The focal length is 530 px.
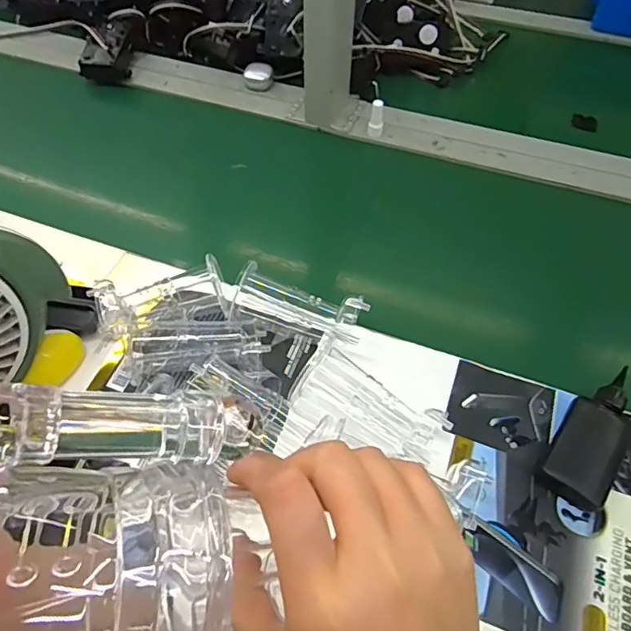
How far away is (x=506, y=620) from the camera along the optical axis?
41.5 centimetres

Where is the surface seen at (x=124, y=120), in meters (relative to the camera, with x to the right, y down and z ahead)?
(-0.315, -0.322, 0.853)

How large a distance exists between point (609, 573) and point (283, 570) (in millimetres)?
383

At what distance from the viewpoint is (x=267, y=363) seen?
53.0 cm

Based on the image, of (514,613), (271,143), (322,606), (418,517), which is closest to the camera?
(322,606)

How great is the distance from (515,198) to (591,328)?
0.233 metres

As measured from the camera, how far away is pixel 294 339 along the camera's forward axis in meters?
0.544

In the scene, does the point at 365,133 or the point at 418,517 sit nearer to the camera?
the point at 418,517

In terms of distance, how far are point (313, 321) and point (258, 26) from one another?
0.540 meters

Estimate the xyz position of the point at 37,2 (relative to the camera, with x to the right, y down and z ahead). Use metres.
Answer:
(-0.469, -0.529, 0.865)

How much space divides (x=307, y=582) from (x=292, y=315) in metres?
0.370

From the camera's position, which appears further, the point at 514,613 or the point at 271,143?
the point at 271,143

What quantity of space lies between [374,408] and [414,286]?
1.730 feet

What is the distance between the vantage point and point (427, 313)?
3.109ft

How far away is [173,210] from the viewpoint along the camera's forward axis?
0.940m

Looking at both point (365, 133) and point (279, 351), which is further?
point (365, 133)

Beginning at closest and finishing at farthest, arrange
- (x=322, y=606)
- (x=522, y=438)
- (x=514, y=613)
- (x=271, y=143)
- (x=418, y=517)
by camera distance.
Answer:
(x=322, y=606), (x=418, y=517), (x=514, y=613), (x=522, y=438), (x=271, y=143)

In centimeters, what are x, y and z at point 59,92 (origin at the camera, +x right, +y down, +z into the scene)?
(-40.4, -35.2, 81.2)

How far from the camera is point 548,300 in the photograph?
2.771ft

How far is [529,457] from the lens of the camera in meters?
0.481

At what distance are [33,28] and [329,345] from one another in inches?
32.06

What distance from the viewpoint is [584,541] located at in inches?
17.49

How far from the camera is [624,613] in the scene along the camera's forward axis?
16.43 inches
